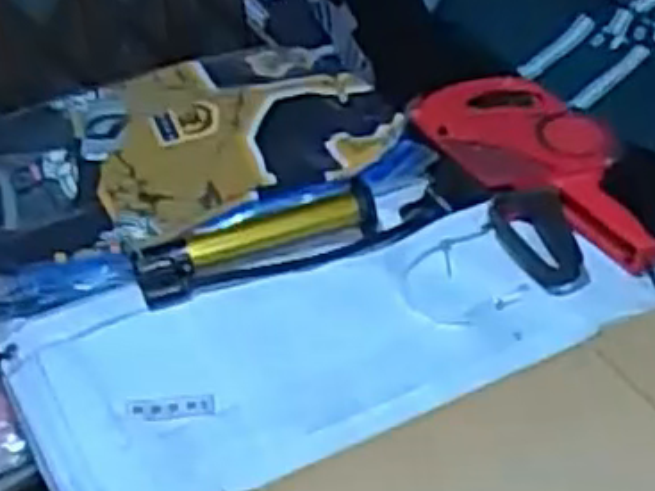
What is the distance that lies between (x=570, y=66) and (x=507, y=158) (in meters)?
0.276

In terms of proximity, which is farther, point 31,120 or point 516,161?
point 31,120

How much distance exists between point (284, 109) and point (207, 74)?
0.376 feet

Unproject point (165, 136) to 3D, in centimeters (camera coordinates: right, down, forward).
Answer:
(-14.0, -9.4, 100.5)

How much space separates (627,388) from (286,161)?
13.82 inches

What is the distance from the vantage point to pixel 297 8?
1.319 meters

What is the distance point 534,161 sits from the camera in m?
0.917

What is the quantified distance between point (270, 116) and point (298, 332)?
25.2 cm

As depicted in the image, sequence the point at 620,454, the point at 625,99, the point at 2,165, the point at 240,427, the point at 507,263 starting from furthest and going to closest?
the point at 625,99 > the point at 2,165 > the point at 507,263 > the point at 240,427 > the point at 620,454

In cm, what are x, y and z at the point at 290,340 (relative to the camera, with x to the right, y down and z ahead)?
(-2.7, 6.8, 83.9)

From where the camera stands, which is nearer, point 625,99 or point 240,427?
point 240,427

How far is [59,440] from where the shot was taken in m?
0.769

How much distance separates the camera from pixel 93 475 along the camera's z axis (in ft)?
2.415

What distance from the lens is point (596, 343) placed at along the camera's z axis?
2.658 feet

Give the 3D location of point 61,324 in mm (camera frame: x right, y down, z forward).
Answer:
(-193, 57, 836)

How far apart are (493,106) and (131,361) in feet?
1.192

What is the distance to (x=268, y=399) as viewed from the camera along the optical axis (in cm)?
79.6

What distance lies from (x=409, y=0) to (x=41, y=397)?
0.603m

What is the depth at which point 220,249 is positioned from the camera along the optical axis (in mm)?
873

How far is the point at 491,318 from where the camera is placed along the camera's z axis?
85.3 centimetres

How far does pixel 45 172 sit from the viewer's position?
97.3 centimetres

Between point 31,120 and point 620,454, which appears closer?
point 620,454

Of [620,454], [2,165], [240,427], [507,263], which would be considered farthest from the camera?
[2,165]
